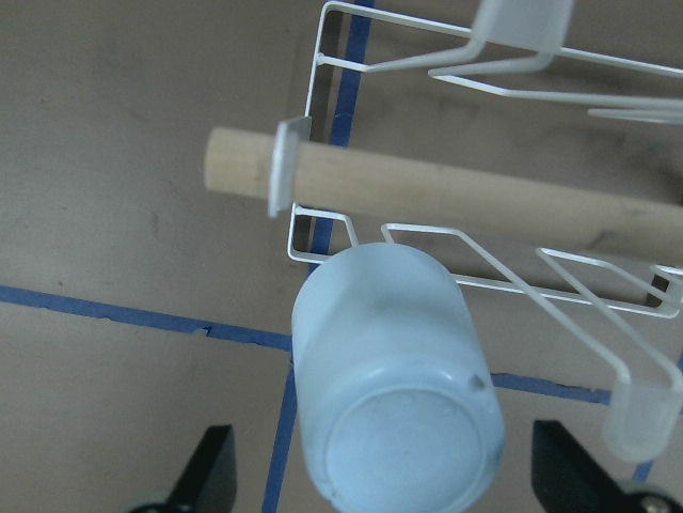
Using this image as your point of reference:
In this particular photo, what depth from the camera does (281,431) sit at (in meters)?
0.315

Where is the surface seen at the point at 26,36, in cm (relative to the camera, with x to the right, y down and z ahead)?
(-16.4, -11.3, 25.4)

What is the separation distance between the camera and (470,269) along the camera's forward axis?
0.952 feet

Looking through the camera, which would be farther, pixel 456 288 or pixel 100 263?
pixel 100 263

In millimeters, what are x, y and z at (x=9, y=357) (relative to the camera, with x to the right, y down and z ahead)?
(-202, 61, 298)

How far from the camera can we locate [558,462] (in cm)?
12.7

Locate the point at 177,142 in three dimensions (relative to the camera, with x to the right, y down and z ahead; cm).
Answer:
(-9.0, -6.2, 26.9)

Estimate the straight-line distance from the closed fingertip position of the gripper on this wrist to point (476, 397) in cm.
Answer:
4.1

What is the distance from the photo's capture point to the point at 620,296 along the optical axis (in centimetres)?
29.6

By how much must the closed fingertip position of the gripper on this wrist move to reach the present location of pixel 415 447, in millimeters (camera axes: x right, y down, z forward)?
(8, -5, -24)

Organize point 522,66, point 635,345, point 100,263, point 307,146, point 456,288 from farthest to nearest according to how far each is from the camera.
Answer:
point 635,345 → point 100,263 → point 522,66 → point 456,288 → point 307,146

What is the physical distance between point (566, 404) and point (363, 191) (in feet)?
0.904

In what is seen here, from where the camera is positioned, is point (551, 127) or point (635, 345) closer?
point (551, 127)

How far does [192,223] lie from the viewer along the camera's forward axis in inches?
11.05

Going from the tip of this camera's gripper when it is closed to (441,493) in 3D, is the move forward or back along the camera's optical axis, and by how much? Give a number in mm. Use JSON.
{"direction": "back", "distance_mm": 21}

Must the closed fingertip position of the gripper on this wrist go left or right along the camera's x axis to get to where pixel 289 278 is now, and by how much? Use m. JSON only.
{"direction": "left", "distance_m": 0.043}

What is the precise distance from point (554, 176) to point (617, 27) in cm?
8.2

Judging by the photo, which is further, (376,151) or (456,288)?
(376,151)

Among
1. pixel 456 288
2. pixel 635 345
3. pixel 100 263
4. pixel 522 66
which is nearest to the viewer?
pixel 456 288

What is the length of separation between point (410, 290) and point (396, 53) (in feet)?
0.492

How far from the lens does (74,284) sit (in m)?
0.288

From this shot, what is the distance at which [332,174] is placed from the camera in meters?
0.100

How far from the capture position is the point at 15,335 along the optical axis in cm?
29.5

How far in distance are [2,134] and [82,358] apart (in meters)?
0.134

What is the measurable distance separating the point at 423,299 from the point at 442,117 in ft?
0.464

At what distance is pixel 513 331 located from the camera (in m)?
0.301

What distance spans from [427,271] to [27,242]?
233mm
